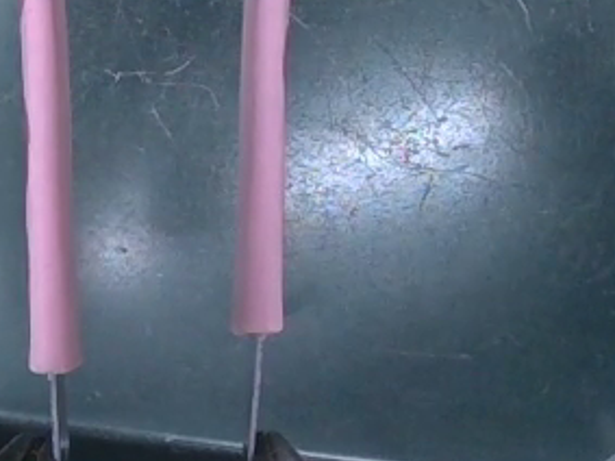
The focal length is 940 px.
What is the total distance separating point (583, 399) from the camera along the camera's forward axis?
0.261m

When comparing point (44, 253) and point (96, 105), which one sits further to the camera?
point (96, 105)

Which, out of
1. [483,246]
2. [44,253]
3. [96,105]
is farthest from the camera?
[483,246]

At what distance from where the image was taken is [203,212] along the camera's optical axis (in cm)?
22.0

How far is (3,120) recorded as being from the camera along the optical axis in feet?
0.669

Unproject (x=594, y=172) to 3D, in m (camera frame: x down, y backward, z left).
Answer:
(-0.013, -0.229, -0.066)

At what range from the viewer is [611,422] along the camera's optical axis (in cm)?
26.6

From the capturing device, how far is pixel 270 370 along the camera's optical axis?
24.3cm

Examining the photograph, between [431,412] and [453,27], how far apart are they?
0.104m

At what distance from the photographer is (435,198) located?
22.7cm

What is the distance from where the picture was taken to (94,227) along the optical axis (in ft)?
0.717

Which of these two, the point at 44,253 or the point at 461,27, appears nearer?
the point at 44,253

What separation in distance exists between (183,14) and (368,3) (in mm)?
39

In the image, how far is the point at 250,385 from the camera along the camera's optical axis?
9.60 inches

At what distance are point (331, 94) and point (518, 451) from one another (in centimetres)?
12.0

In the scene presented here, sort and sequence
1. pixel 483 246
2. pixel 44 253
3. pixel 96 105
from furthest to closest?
pixel 483 246 → pixel 96 105 → pixel 44 253

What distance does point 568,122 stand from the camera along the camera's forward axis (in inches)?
8.76

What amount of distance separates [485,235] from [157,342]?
0.280ft

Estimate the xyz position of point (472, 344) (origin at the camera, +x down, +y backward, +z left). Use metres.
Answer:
(0.030, -0.247, -0.042)

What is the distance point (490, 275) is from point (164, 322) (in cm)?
8.2

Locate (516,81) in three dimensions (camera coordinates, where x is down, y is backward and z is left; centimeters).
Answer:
(-3.3, -21.6, -4.5)

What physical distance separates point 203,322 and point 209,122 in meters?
0.053
